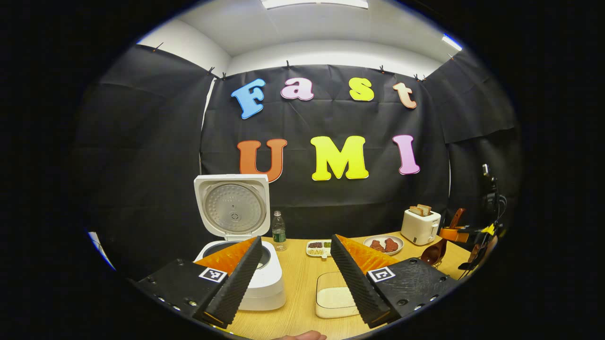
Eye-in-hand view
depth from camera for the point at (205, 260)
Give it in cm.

7.5 centimetres

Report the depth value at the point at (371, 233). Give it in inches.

32.1 inches

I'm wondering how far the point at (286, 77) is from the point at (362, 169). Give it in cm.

90.0 centimetres

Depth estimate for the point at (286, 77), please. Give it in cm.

88.8 centimetres

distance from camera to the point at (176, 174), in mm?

651 millimetres

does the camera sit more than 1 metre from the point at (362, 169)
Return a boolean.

false

